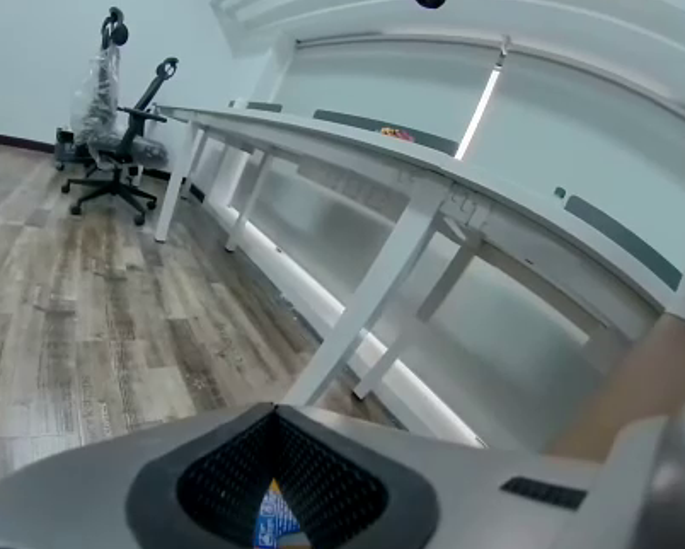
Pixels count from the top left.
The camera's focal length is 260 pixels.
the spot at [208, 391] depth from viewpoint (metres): 0.63
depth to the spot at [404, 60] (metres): 1.35
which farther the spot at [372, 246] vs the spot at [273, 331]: spot at [372, 246]
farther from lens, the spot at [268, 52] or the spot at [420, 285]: spot at [268, 52]
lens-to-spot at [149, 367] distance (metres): 0.56
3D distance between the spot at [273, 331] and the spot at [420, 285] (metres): 0.73
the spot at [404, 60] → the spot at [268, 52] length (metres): 1.31
